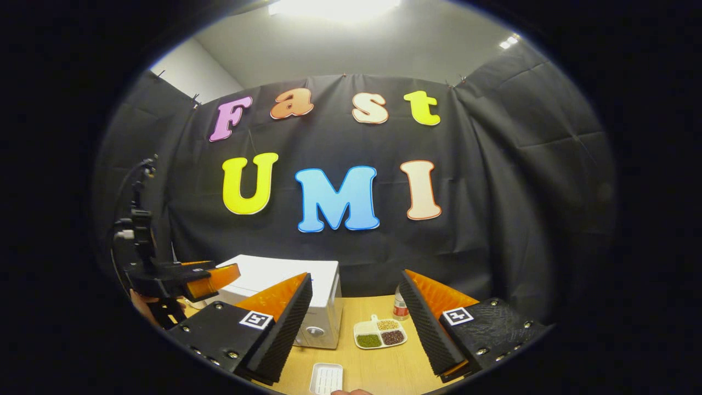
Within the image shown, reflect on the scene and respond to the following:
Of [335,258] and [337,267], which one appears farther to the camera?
[335,258]

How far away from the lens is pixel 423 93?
0.816 meters

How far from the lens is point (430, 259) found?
0.729 m

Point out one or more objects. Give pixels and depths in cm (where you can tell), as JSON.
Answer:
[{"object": "white ribbed rectangular tray", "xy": [327, 378]}, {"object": "light wooden tabletop", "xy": [378, 373]}, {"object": "small bottle", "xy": [401, 307], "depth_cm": 45.5}]

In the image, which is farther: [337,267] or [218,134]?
[218,134]

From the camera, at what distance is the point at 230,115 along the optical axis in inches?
28.68

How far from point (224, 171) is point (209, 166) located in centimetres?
12.7

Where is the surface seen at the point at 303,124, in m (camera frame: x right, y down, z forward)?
(-0.244, -0.429, 0.771)

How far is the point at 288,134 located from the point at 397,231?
736 millimetres

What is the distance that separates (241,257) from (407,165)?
86.7cm

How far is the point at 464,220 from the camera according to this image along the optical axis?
28.63 inches

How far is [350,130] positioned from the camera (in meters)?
0.790

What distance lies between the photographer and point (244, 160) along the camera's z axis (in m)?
0.734

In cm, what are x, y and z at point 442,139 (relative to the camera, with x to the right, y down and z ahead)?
(48.5, -37.8, 79.9)

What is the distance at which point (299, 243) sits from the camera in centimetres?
74.3

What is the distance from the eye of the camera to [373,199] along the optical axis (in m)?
0.778

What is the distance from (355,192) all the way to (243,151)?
624 mm
